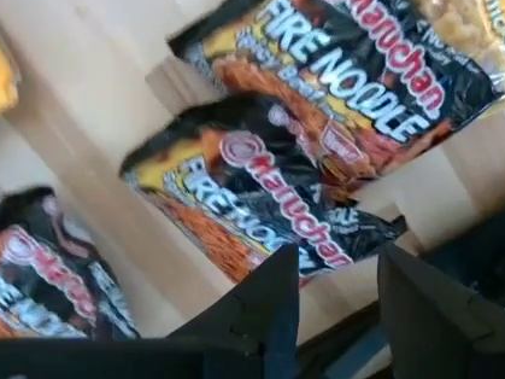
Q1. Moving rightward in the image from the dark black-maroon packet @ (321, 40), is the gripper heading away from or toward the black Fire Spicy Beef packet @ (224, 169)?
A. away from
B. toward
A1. A. away from

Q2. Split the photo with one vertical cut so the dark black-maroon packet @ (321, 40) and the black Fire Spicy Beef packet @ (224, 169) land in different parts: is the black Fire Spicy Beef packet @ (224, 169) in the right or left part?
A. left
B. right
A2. A. left

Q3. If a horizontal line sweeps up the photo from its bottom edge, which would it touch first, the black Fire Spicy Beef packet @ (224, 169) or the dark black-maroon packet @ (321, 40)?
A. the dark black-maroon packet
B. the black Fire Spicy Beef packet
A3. B. the black Fire Spicy Beef packet

